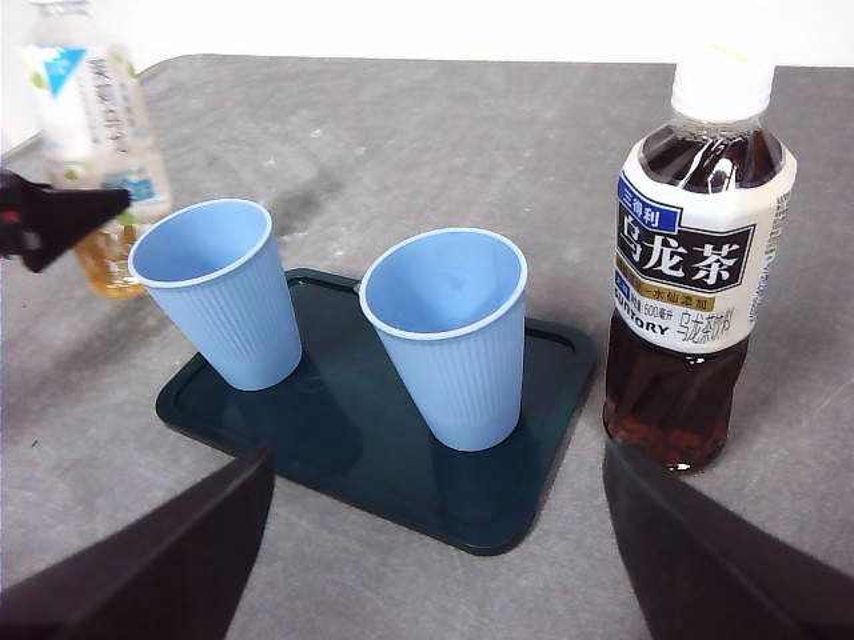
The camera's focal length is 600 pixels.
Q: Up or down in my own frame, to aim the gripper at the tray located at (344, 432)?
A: You'd move down.
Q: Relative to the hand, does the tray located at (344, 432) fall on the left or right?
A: The tray located at (344, 432)? left.
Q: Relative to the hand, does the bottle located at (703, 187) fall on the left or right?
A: The bottle located at (703, 187)? right.
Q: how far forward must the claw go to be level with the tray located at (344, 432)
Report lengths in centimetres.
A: Still 21.5 cm.
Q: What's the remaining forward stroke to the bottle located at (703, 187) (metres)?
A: Roughly 0.103 m.
